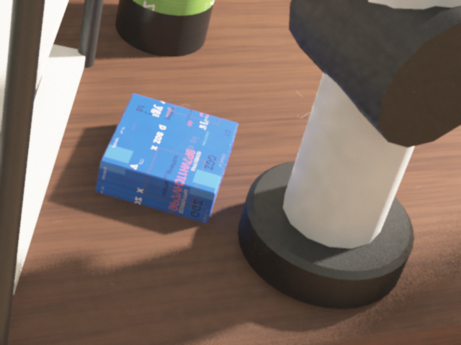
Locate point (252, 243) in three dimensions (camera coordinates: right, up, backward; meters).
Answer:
(0.014, -0.046, -0.701)

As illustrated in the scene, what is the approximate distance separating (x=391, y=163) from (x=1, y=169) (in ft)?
0.81

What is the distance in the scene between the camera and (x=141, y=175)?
2.366 feet

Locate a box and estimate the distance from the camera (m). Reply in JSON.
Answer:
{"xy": [167, 158], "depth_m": 0.736}

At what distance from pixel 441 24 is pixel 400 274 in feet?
0.67

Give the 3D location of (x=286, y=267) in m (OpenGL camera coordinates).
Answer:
(0.035, -0.060, -0.683)

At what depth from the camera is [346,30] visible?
1.970 ft

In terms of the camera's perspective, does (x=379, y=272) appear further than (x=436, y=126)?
Yes

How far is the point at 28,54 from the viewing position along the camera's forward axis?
0.47m

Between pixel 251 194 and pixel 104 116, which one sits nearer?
pixel 251 194

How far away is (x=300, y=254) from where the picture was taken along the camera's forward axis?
2.235ft

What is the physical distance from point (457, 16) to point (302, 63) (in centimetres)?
34.0

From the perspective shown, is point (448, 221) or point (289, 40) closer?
point (448, 221)

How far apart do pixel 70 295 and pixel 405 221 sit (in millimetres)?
227

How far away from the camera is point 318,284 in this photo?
682 millimetres

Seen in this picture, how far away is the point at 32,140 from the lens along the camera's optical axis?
29.51 inches

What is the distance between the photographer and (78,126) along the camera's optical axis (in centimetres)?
78.8

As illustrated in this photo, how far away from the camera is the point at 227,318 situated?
675mm
